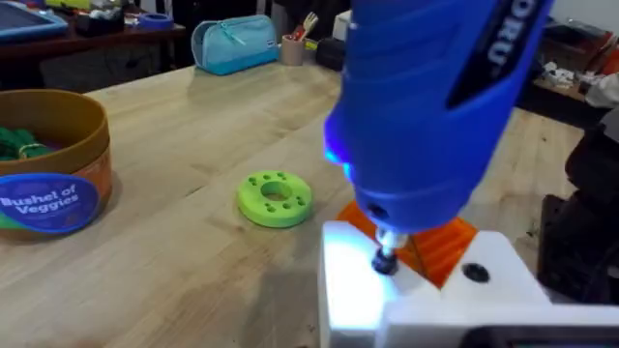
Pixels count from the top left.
[request] Say which is more distant from the camera: the blue pouch or the surface at (243, 197). If it isn't there, say null.
[reply] the blue pouch
